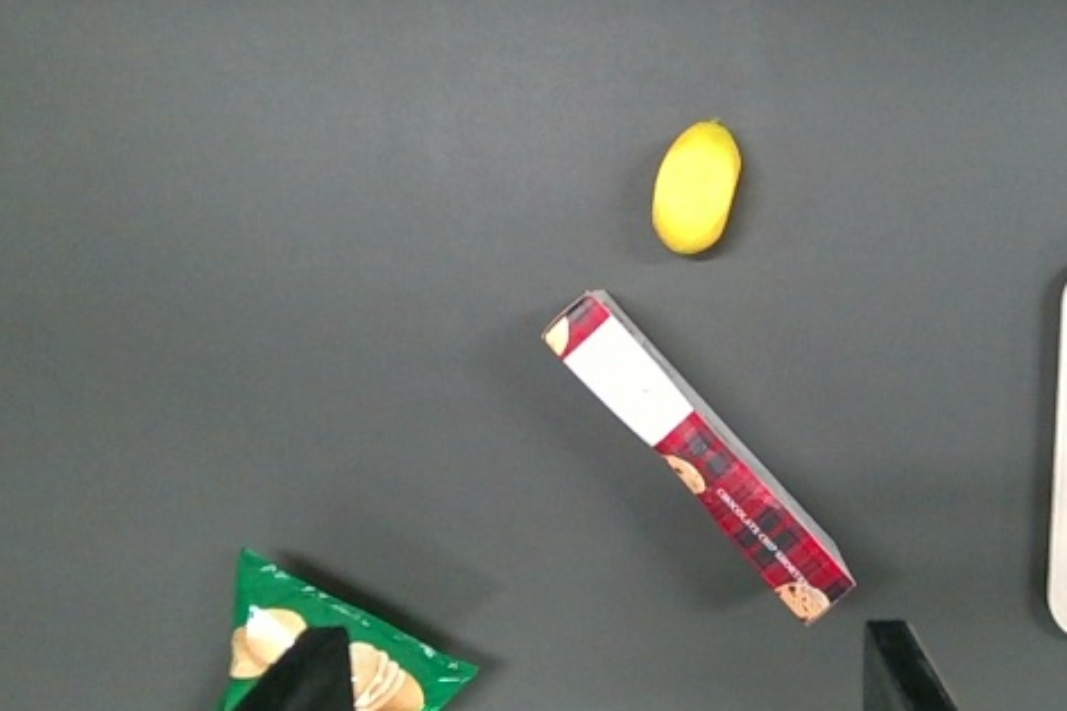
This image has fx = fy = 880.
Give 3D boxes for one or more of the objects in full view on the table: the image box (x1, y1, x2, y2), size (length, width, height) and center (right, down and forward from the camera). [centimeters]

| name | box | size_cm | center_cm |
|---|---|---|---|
| yellow lemon | [652, 120, 741, 256] | [7.8, 5.0, 4.2] | [10.3, -10.6, 55.3] |

